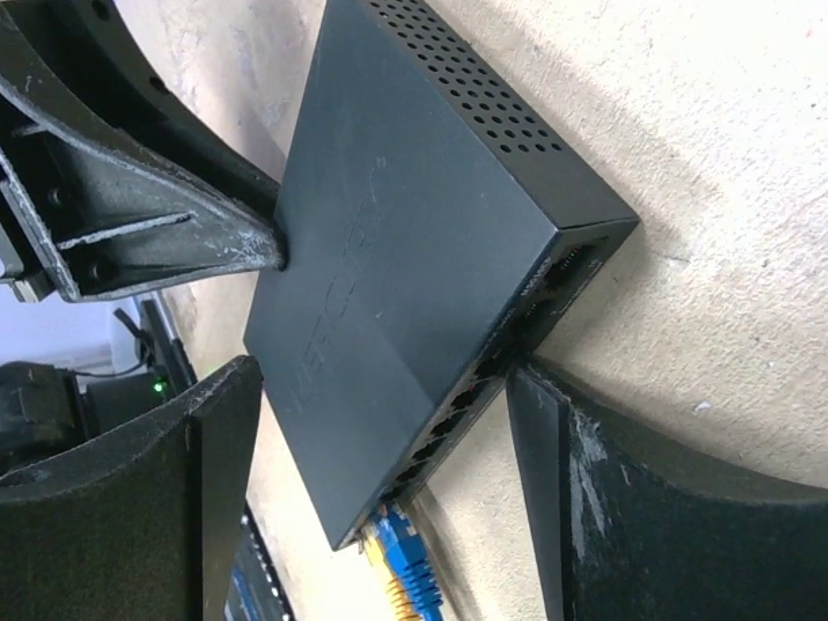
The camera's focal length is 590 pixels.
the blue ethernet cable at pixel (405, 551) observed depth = 188 millimetres
